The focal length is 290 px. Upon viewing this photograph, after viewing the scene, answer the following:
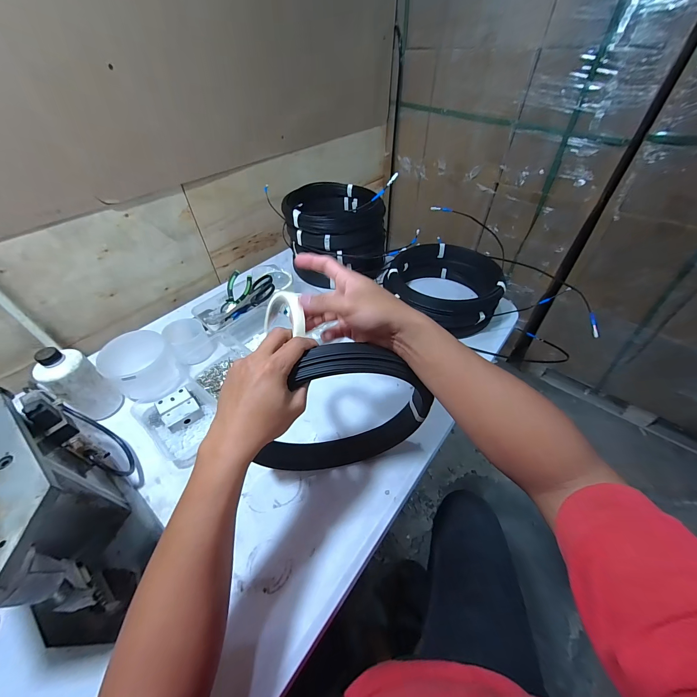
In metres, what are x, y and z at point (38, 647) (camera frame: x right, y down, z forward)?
(-0.380, 0.367, 0.360)

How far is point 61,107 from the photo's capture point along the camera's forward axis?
0.591m

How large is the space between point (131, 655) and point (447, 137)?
152.1cm

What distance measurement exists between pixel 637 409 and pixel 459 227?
1.087 m

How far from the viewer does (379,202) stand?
0.788 metres

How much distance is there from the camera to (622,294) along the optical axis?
41.34 inches

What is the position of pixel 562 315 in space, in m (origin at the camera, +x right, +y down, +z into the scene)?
(0.909, -0.140, 1.246)

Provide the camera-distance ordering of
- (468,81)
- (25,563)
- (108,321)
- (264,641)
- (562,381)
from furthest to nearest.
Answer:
(562,381), (468,81), (108,321), (264,641), (25,563)

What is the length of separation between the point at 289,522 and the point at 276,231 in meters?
0.970

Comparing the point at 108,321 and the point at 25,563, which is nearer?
the point at 25,563

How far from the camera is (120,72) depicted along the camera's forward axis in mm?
621

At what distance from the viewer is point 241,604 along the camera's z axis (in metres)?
0.387

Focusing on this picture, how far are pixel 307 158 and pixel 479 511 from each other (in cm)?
118.7

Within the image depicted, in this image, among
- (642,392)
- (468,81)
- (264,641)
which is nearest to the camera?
(264,641)

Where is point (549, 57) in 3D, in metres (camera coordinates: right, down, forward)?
(0.596, -0.863, 0.868)

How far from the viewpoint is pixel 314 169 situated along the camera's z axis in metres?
1.080

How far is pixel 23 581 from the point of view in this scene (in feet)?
0.849

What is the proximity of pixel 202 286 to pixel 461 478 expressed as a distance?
1.198m

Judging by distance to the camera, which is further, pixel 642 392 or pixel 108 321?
pixel 642 392

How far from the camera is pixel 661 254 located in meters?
0.908

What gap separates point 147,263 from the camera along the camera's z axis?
822 mm

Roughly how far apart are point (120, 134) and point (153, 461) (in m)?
0.720

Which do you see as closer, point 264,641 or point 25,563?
point 25,563
